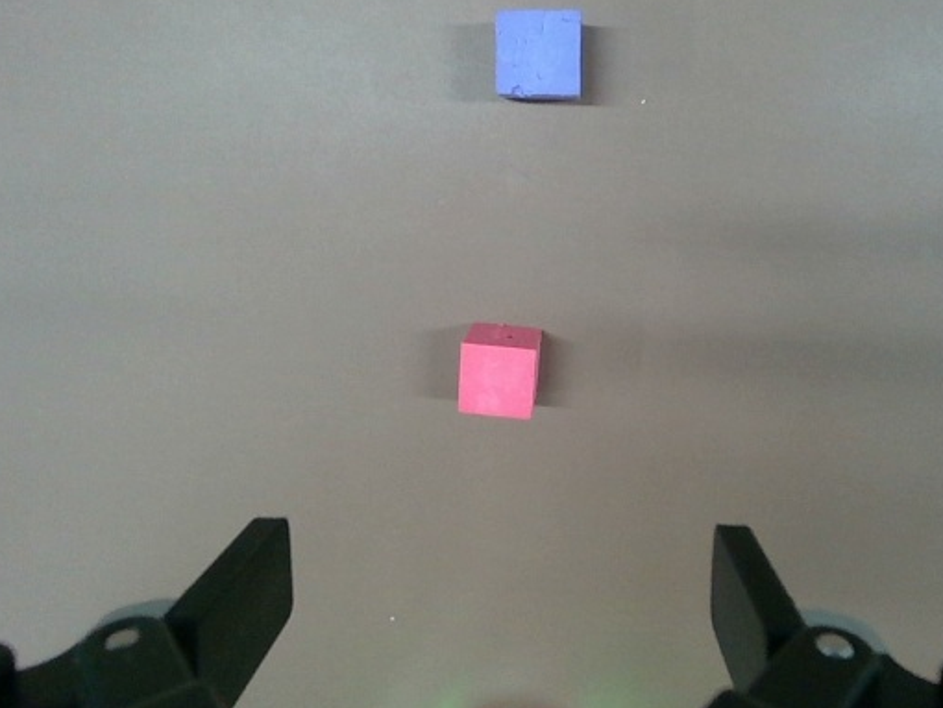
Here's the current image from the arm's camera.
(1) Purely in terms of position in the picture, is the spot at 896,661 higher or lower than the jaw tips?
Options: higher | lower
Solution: lower
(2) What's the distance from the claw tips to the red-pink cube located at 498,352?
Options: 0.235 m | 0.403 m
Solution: 0.403 m
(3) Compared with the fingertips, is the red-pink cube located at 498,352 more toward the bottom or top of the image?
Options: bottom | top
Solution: top
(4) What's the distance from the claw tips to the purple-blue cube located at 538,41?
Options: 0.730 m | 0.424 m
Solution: 0.424 m
